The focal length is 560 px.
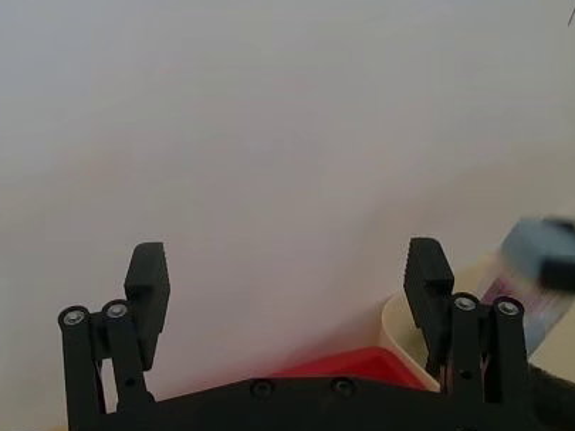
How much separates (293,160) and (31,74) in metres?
0.16

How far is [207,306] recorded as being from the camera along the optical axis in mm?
359

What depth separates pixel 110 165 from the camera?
27.6 cm

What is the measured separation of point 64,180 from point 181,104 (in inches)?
2.73

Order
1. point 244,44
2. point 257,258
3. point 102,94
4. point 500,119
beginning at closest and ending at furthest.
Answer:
point 102,94 → point 244,44 → point 257,258 → point 500,119

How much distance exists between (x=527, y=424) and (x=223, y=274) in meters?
0.26

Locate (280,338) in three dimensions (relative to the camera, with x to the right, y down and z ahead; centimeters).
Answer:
(-0.6, 9.2, 41.9)

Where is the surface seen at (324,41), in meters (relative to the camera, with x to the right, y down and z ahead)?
(0.021, -0.100, 0.323)

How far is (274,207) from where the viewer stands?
1.177 ft

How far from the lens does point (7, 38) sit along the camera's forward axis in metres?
0.22

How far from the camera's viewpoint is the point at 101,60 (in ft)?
0.82

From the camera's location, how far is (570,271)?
0.29 m

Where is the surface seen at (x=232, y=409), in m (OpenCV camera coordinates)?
(-0.011, 0.039, 0.112)

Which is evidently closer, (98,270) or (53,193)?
(53,193)

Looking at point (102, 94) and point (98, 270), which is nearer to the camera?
point (102, 94)

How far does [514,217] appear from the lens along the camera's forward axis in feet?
1.83

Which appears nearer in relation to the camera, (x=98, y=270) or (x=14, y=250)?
(x=14, y=250)

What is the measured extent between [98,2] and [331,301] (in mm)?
281

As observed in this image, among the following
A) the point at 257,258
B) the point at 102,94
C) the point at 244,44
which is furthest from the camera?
the point at 257,258

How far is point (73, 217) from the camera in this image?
0.28m

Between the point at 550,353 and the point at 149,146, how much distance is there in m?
0.49

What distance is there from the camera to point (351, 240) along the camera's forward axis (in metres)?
0.42

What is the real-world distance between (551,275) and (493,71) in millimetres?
196
